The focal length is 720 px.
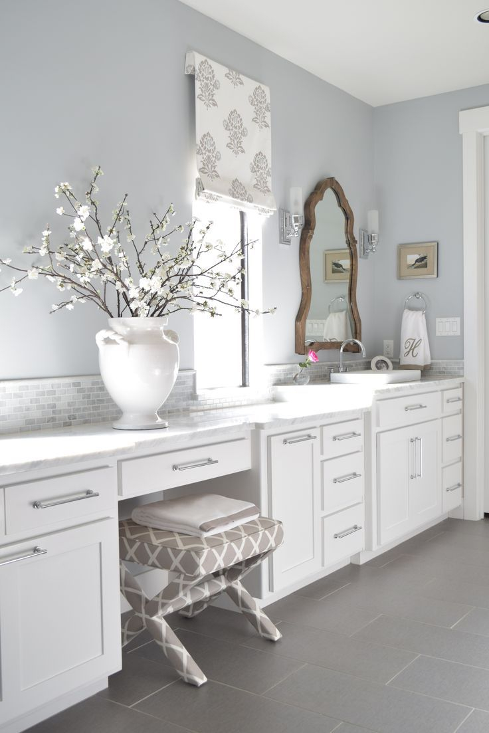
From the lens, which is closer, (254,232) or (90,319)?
(90,319)

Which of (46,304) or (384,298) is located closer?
(46,304)

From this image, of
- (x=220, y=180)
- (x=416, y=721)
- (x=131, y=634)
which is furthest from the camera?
(x=220, y=180)

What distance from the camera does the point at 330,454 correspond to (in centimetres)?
314

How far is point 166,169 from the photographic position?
3102mm

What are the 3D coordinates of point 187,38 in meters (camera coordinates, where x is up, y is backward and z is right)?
(1.47, -3.21, -0.25)

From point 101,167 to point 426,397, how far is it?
7.06 feet

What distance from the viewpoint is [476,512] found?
4.38 metres

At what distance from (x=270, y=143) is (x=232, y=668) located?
249 centimetres

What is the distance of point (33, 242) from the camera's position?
2533mm

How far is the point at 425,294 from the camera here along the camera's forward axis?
4.60 metres

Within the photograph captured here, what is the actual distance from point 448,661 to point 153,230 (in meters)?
1.90

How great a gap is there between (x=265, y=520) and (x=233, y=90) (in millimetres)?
2062

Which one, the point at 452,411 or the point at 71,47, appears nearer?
the point at 71,47

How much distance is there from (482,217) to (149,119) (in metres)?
2.31

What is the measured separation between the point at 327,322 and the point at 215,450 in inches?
73.2

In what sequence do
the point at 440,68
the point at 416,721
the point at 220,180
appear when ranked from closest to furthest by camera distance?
the point at 416,721
the point at 220,180
the point at 440,68

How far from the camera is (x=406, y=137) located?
4648mm

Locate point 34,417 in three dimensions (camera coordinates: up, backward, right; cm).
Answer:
(-18, -253, -74)

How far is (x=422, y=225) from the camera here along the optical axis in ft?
15.1

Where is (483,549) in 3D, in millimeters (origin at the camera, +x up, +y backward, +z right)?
(-950, -3727, 1241)

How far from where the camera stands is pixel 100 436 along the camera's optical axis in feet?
7.73

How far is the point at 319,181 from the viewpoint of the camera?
164 inches
